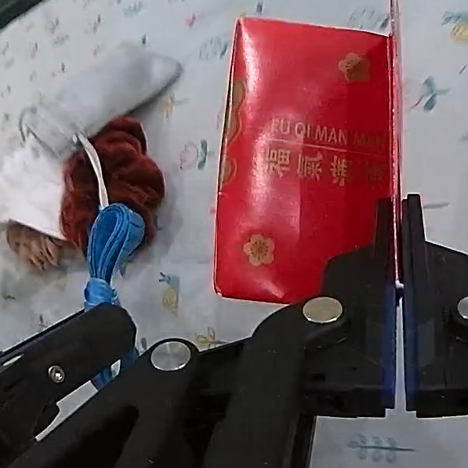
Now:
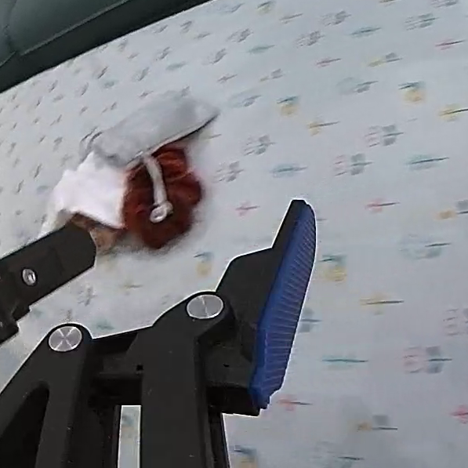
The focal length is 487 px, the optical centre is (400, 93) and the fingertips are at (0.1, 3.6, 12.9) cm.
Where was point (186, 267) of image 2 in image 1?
[148, 295]
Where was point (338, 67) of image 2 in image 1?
out of view
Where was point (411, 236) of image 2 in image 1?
out of view
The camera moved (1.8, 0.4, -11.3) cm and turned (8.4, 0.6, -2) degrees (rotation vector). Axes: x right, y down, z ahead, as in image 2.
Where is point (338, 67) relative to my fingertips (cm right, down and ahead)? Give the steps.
Same point in image 1: out of view, so can't triangulate
Depth ≈ 37.7 cm
Right of the camera = (x − centre x) × depth / focal length = (338 − 400) × 37.7 / 487 = -4.8 cm
Down from the camera = (y − centre y) × depth / focal length = (67 − 93) × 37.7 / 487 = -2.0 cm
Offset = (right, down, depth) − fingertips = (-4.8, -2.0, 37.7) − (0.1, 3.6, 12.9) = (-4.9, -5.6, 24.8) cm
Would the fingertips close on that exact spot? no
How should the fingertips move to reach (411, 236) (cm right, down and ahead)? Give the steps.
Same point in image 1: out of view, so can't triangulate
Depth ≈ 27.6 cm
Right of the camera ≈ 0.7 cm
Down from the camera ≈ 8.3 cm
Offset = (right, down, depth) − fingertips = (0.7, 8.3, 27.6) − (0.1, 3.6, 12.9) = (0.6, 4.7, 14.7) cm
Would the fingertips close on that exact spot? no
